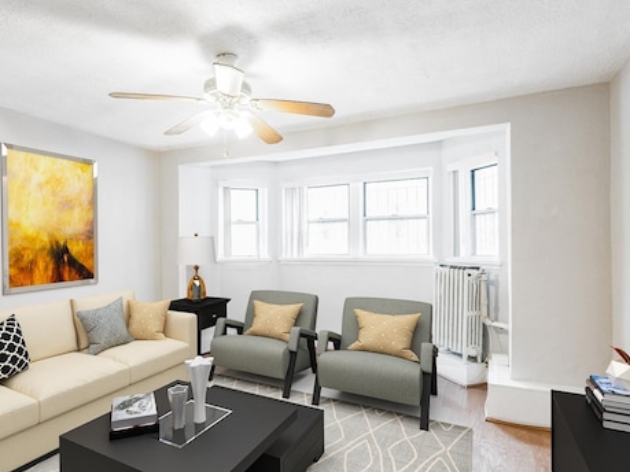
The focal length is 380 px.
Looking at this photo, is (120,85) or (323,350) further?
(323,350)

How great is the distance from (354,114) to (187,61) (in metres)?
1.61

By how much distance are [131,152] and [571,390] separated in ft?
15.5

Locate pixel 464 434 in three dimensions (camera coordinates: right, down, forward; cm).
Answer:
(105, 141, 273)

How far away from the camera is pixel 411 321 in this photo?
10.6 feet

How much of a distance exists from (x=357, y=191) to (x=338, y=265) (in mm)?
986

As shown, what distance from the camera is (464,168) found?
13.5 ft

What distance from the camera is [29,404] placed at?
2185 millimetres

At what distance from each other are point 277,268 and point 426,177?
2268 mm

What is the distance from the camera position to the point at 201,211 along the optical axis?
15.9 ft

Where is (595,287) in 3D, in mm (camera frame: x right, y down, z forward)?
(1990, 370, 2803)

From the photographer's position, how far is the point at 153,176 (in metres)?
4.58

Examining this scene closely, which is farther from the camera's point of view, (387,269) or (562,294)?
(387,269)

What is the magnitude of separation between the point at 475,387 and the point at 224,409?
2.55 m

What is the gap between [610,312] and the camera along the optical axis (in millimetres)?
2781

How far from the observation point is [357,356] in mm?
3127

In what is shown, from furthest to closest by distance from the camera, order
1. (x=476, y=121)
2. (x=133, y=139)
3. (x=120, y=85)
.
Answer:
(x=133, y=139), (x=476, y=121), (x=120, y=85)

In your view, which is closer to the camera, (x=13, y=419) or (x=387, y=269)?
(x=13, y=419)

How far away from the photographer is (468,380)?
3673 millimetres

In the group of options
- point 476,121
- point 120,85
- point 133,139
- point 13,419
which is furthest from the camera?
point 133,139

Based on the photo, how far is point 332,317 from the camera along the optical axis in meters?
4.93

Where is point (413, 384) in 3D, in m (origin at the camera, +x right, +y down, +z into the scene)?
(0.72, 1.10, 2.82)

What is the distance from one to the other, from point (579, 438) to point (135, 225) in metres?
4.28
